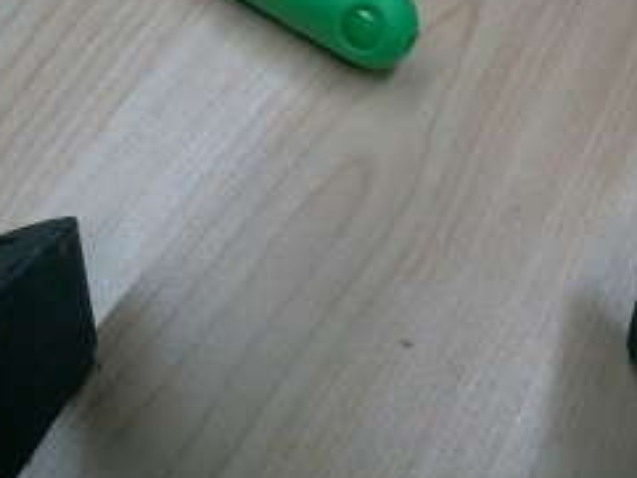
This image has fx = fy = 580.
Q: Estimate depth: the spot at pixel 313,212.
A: 106 mm
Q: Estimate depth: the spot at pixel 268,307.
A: 98 mm
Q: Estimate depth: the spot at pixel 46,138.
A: 113 mm
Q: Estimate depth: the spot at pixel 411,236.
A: 104 mm
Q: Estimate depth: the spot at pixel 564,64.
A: 121 mm
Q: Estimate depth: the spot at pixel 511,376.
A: 93 mm
